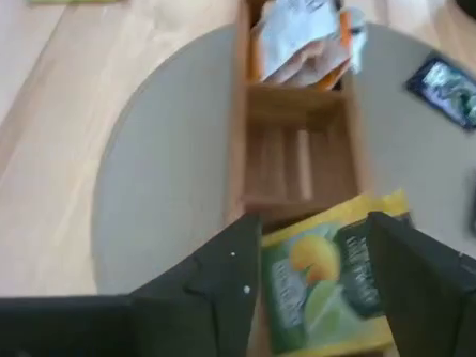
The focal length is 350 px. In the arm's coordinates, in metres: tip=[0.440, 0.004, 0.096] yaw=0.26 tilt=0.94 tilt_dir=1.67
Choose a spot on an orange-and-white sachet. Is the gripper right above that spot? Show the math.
Orange-and-white sachet: pixel (300, 36)
Going straight down, the gripper lands at: (270, 287)
Gap right in the picture: about 0.003 m
Gap up in the picture: about 0.128 m
Picture right, in the arm's axes = (cos(yaw), sin(yaw)) = (cos(0.26), sin(0.26)) = (0.966, 0.257)
Picture up, in the arm's axes = (-sin(yaw), cos(yaw)) = (-0.257, 0.966)
Move = gap right * picture right + gap up * picture up = 0.003 * (0.966, 0.257) + 0.128 * (-0.257, 0.966) = (-0.030, 0.124) m
Goal = tip + move = (0.440, 0.004) + (-0.030, 0.124) = (0.410, 0.128) m
Length of the move = sqrt((-0.030)^2 + 0.124^2) = 0.128 m
Lined up (within 0.02 m)? 0.128 >= 0.02, so no
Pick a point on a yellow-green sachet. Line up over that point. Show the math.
Yellow-green sachet: pixel (320, 282)
Going straight down, the gripper lands at: (270, 287)
Gap right in the picture: about 0.022 m
Gap up in the picture: about -0.001 m
Picture right, in the arm's axes = (cos(yaw), sin(yaw)) = (cos(0.26), sin(0.26)) = (0.966, 0.257)
Picture up, in the arm's axes = (-sin(yaw), cos(yaw)) = (-0.257, 0.966)
Move = gap right * picture right + gap up * picture up = 0.022 * (0.966, 0.257) + (-0.001) * (-0.257, 0.966) = (0.022, 0.005) m
Goal = tip + move = (0.440, 0.004) + (0.022, 0.005) = (0.462, 0.009) m
Length of the move = sqrt(0.022^2 + 0.005^2) = 0.023 m
Already lined up (within 0.02 m)? 0.023 >= 0.02, so no
